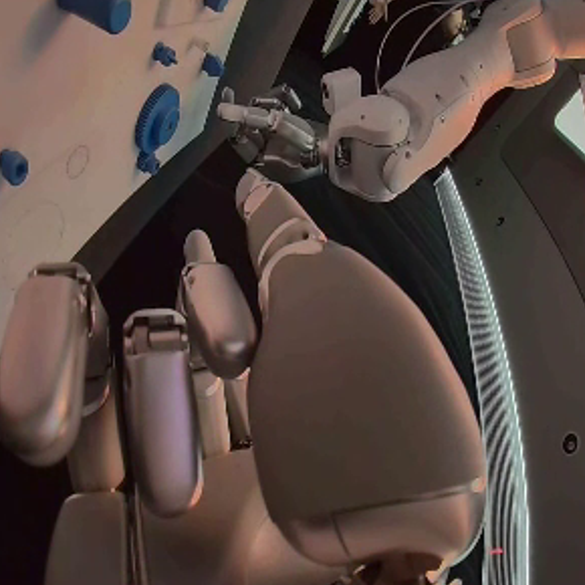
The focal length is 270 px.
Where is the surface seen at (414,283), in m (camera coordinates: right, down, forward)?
(0.651, -0.037, 1.380)

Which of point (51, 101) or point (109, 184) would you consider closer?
point (51, 101)

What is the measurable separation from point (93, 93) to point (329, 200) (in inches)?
44.66

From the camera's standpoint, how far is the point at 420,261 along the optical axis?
61.04 inches

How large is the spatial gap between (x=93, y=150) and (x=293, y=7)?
0.488m

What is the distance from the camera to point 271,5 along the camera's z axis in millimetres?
339

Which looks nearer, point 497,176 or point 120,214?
point 120,214

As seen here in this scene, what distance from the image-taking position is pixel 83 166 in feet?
0.546

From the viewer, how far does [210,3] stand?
0.180m

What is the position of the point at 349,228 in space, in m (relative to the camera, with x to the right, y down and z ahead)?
(0.261, -0.229, 1.209)

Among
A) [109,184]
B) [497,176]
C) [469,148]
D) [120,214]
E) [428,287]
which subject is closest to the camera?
[109,184]

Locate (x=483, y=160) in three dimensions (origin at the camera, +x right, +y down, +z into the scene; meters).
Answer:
(1.881, -1.018, 2.195)

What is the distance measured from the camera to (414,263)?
58.25 inches

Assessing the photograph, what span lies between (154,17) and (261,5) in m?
0.240

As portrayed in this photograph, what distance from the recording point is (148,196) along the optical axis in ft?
1.121

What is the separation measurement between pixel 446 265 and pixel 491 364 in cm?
68.8

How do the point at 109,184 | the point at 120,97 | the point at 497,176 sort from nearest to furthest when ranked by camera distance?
the point at 120,97 → the point at 109,184 → the point at 497,176

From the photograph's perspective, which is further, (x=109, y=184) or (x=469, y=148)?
(x=469, y=148)

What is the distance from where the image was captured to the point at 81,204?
18.8 centimetres

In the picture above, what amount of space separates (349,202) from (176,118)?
1.162 m

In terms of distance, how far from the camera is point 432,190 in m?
2.531

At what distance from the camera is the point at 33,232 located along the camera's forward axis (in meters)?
0.139

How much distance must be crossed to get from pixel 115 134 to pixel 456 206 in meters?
2.754
